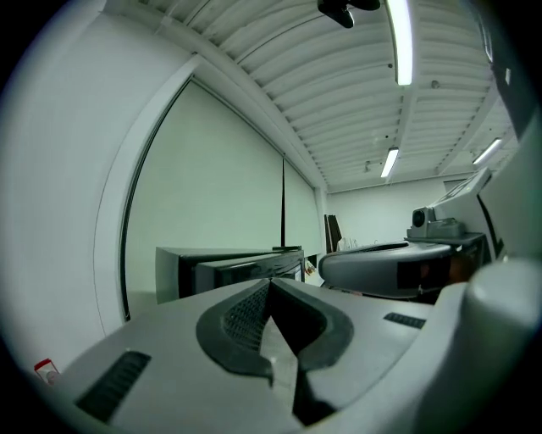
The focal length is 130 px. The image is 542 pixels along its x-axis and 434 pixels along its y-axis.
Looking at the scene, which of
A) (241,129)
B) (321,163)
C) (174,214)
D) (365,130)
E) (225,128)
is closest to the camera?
(174,214)

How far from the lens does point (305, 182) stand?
2901 mm

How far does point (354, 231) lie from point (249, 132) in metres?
3.814

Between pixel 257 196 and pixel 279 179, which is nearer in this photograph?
pixel 257 196

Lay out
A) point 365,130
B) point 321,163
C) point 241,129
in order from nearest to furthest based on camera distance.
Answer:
point 241,129 < point 365,130 < point 321,163

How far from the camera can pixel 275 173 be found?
6.041 feet

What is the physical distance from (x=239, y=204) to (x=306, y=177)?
226.4 cm

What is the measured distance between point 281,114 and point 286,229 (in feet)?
5.658

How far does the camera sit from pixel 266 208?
1.546m

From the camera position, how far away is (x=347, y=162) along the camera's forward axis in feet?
8.826

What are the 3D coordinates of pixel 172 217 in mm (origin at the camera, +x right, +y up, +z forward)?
(-607, -6, 686)

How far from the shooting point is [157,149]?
0.607m

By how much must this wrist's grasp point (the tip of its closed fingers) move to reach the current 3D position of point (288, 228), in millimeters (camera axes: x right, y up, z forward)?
(278, -130, 1828)

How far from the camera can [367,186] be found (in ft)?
10.863

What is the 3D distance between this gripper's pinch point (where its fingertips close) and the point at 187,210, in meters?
0.876

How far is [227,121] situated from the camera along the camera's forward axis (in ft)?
3.721

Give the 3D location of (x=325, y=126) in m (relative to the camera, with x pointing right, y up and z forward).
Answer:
(0.933, 1.501, 1.776)

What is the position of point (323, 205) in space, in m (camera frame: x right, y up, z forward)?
(1.465, 0.302, 3.346)

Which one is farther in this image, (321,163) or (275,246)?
(321,163)

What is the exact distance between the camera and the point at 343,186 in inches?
148.15

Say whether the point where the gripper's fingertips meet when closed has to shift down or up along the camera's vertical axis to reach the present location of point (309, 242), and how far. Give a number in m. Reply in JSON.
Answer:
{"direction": "down", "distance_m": 0.477}

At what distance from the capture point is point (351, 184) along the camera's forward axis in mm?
3626

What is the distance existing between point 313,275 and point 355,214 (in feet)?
7.988

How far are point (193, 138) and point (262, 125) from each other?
107.4cm

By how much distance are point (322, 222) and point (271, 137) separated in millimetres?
2439

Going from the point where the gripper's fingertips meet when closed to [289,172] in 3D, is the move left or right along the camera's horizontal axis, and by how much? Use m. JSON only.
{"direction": "right", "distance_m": 0.348}
